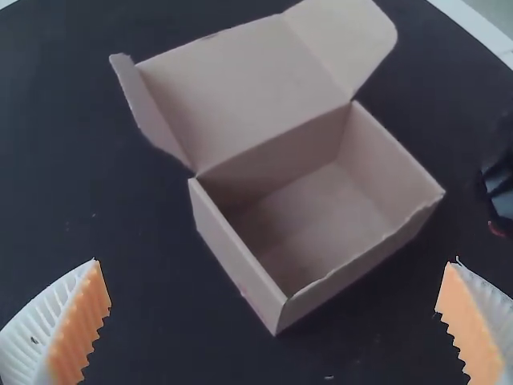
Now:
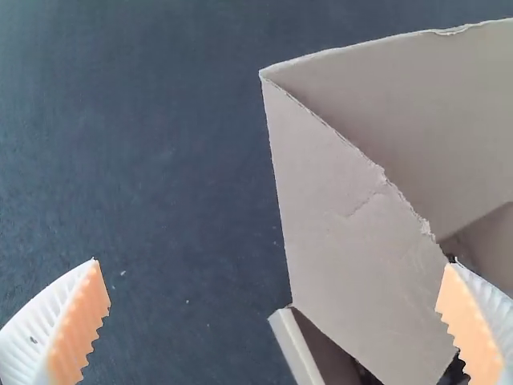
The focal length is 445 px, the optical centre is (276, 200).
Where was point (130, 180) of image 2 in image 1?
[96, 161]
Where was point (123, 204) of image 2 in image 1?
[93, 176]
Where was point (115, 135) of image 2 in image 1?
[84, 137]
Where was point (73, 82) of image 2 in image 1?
[52, 111]
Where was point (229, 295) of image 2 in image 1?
[168, 219]
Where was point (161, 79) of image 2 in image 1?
[112, 101]
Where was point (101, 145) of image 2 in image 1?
[75, 145]
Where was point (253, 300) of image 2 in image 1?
[185, 220]
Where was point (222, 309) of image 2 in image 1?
[164, 228]
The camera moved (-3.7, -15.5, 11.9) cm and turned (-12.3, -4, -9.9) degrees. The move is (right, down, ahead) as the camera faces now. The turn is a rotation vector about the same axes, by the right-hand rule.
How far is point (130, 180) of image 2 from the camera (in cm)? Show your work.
In image 1: (96, 161)
Lens distortion: too large to triangulate
Depth by eye ~ 32.4 cm
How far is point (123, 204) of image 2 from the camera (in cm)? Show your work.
In image 1: (93, 176)
Lens distortion: too large to triangulate
Depth by eye ~ 31.7 cm
